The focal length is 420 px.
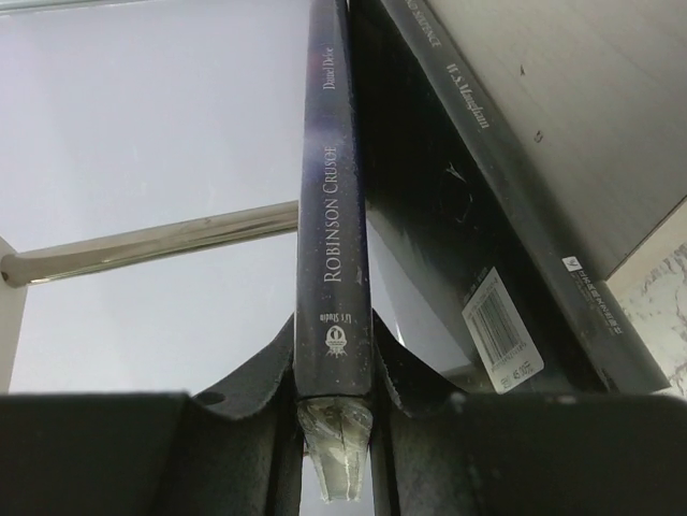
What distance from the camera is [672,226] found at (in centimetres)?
9.0

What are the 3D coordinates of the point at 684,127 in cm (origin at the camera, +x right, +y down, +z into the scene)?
(6.7, -2.5, 8.0)

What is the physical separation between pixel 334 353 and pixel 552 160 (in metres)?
0.08

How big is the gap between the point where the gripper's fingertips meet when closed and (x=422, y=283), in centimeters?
5.8

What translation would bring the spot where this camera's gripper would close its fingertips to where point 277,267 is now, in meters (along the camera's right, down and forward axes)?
(-0.095, -0.008, 0.487)

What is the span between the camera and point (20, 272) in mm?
289

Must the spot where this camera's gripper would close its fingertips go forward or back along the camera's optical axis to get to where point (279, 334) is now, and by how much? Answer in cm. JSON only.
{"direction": "back", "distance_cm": 3.1}

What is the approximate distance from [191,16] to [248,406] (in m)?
0.64

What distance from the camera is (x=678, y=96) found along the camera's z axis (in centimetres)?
8.0

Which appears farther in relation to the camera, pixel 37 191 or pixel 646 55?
pixel 37 191

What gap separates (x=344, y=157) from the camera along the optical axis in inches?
4.90

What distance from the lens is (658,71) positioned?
0.272ft

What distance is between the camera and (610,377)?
0.09m

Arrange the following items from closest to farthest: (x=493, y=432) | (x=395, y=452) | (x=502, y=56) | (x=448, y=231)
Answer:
(x=493, y=432) < (x=395, y=452) < (x=502, y=56) < (x=448, y=231)

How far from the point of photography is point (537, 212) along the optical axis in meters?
0.11

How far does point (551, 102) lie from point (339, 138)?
0.06 metres

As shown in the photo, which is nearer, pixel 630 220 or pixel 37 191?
pixel 630 220

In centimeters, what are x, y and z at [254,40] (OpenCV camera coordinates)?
(-12.2, -30.8, 58.6)

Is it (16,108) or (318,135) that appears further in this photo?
(16,108)

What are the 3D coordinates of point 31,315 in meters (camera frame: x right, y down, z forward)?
(-0.430, 0.079, 0.575)

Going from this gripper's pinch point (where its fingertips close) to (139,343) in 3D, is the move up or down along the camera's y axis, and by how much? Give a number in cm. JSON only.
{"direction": "down", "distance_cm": 10.3}

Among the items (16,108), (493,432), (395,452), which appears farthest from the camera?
(16,108)

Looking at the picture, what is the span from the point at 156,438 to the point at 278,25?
0.66m

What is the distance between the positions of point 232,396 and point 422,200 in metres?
0.12

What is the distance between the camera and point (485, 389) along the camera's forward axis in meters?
0.15

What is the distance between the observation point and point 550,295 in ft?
0.35

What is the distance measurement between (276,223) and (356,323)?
23.2 cm
